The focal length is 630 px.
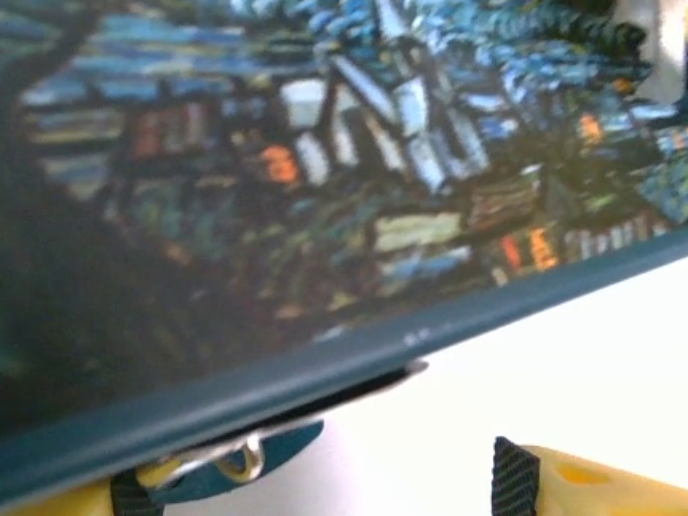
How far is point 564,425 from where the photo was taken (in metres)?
0.153

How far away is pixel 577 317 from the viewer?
0.554 ft

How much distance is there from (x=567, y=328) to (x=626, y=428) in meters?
0.029

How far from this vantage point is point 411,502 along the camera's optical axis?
0.125 metres

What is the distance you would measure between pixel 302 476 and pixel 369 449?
16 mm

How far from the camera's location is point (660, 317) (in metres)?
0.188

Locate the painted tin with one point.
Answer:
(283, 101)

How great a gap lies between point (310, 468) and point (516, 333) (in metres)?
0.065

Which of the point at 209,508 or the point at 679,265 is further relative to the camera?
the point at 679,265

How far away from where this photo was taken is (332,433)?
0.398 ft

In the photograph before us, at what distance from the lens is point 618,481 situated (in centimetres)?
7.8

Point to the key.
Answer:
(655, 10)

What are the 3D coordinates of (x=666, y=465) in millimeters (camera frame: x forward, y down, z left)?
(168, 54, -84)

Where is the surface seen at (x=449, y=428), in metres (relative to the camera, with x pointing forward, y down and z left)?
(0.135, 0.036, -0.022)

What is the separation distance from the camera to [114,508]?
0.247 ft

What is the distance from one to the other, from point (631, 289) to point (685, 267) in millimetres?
32

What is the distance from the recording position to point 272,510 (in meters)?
0.110
